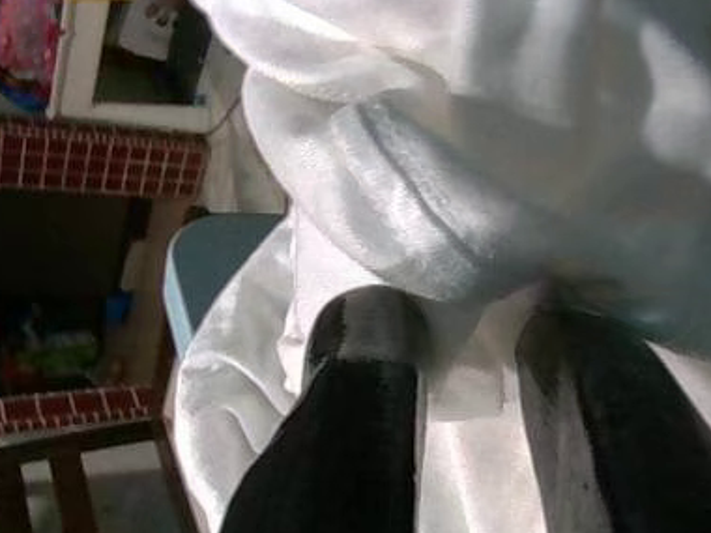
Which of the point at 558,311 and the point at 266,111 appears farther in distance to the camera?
the point at 266,111

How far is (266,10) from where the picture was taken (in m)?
0.111

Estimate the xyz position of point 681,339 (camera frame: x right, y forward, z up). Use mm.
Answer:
(36, 81, -8)

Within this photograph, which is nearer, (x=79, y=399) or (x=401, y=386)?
(x=401, y=386)

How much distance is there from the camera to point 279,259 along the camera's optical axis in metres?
0.253

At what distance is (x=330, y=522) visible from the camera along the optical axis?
0.196 ft

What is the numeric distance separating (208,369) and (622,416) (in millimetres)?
183

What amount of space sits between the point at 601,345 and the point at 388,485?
0.026 metres

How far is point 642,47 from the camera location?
8.3 cm

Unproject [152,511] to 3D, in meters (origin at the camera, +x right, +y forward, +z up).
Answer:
(-0.289, 1.094, -0.351)

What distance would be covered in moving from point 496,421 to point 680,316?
3.9 cm

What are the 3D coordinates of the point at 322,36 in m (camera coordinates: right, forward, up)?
(-0.004, 0.103, 0.031)

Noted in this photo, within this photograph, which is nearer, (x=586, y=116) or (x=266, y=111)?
(x=586, y=116)

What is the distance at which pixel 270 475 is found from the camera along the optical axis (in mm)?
67

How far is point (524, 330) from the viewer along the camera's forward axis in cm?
8.3

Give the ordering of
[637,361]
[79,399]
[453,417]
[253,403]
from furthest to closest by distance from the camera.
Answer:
[79,399] → [253,403] → [453,417] → [637,361]

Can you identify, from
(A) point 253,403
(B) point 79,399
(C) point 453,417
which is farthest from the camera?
(B) point 79,399

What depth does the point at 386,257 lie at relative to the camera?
0.081 m

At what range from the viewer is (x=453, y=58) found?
0.084m

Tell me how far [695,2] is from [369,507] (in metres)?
0.069

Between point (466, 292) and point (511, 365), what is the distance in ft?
0.061

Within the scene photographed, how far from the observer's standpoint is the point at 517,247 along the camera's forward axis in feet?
0.256
